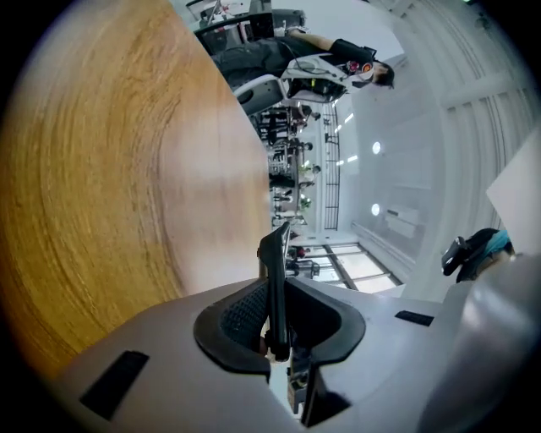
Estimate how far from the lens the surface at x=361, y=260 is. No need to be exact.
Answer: 455 centimetres
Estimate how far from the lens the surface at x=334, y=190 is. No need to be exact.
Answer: 604 centimetres
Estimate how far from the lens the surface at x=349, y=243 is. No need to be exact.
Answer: 572 centimetres
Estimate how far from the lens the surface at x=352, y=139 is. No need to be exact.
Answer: 527 centimetres
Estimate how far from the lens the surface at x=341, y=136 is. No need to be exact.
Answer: 530 centimetres
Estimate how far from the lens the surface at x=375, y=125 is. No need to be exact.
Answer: 395 centimetres
